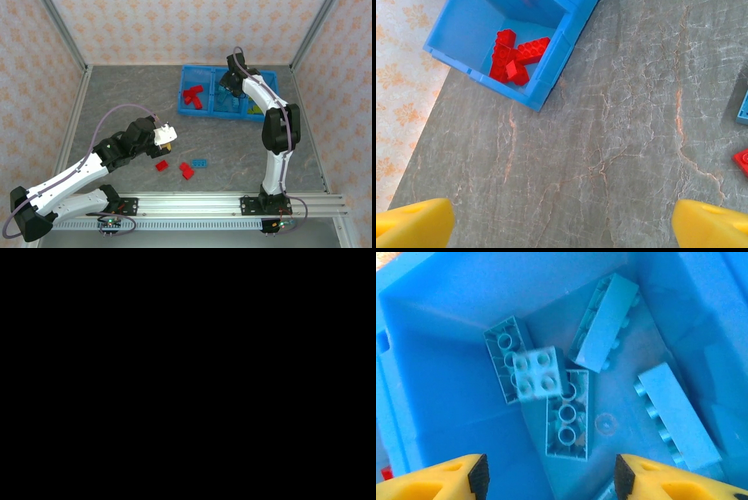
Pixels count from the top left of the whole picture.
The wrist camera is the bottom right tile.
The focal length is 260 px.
axial distance tip to the small square brick seen at (538, 373):
8 cm
